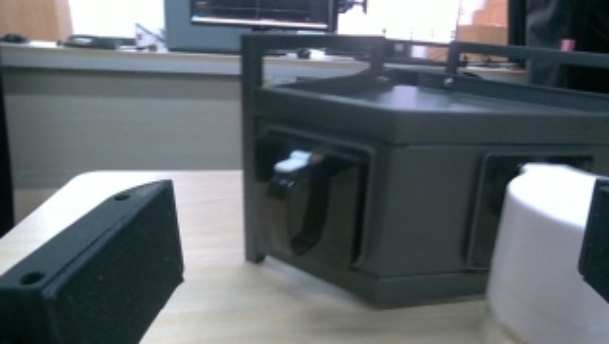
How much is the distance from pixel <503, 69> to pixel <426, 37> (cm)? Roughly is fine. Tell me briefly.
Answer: A straight line from pixel <503, 69> to pixel <426, 37> would be 38 cm long.
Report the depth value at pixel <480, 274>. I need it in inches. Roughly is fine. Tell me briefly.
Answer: In this image, the depth of pixel <480, 274> is roughly 10 in.
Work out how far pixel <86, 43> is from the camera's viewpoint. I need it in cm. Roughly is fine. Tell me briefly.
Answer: The camera is separated from pixel <86, 43> by 152 cm.
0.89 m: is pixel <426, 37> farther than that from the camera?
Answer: Yes.
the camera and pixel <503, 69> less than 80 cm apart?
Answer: No.
